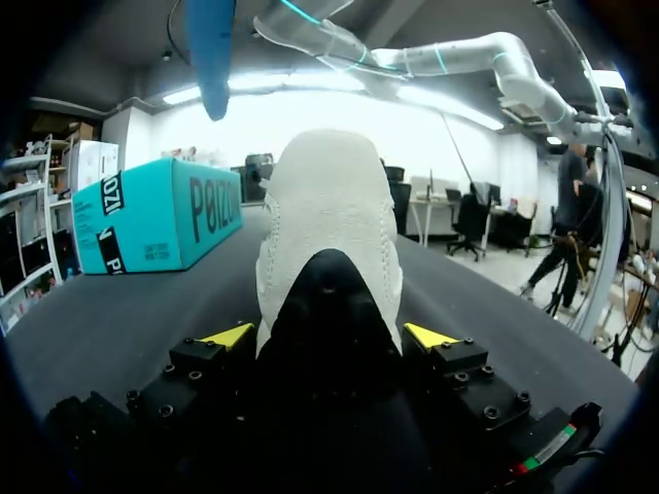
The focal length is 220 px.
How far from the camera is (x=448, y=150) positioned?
10.509 ft

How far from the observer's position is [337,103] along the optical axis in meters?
2.751

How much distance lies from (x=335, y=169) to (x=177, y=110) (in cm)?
405.2

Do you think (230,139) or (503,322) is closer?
(503,322)

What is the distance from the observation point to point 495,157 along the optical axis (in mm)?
3321

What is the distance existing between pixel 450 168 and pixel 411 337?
13.685ft

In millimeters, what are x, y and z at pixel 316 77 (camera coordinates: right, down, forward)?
(-180, -2363, 2239)

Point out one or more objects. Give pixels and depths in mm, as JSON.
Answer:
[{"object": "shoe", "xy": [327, 196], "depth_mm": 107}]

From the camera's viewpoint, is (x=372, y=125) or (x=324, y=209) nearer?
(x=324, y=209)

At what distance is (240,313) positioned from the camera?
0.549 ft

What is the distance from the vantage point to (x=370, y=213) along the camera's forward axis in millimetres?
108

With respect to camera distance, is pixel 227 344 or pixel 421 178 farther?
pixel 421 178

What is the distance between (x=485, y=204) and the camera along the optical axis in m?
2.141

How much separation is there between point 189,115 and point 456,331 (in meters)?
3.947

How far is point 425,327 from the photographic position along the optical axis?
145 millimetres

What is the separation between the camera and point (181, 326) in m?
0.139

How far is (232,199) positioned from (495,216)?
14.259 ft

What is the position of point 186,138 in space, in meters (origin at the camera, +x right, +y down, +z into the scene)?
(-2.246, -1.791, 2.521)
